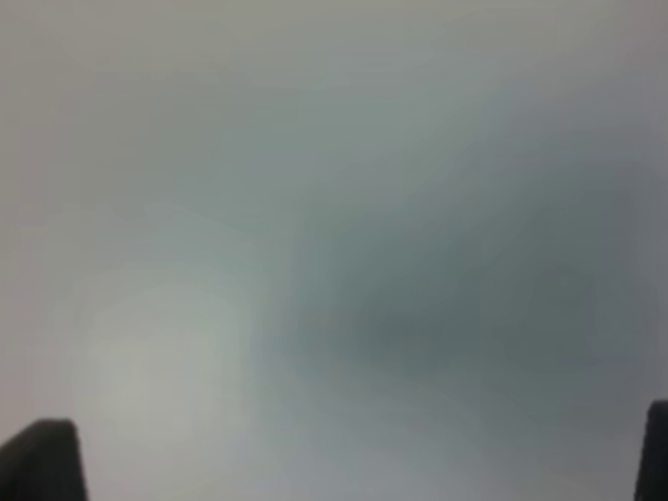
Q: Checking: how far is the point at (29, 476) from my camera right now?
A: I'd estimate 10.0 cm.
Q: Looking at this photo, what's the depth of the point at (168, 291)?
A: It's about 29.5 cm away.
Q: How far does the point at (159, 76) lie from the point of view of this shot?
A: Around 29.9 cm.
Q: How far does the point at (118, 40) lie from the point of view of this shot?
A: I'd estimate 30.0 cm.
Q: Can you tell how far the point at (597, 300) is from the camera?
A: Depth: 30.0 cm.
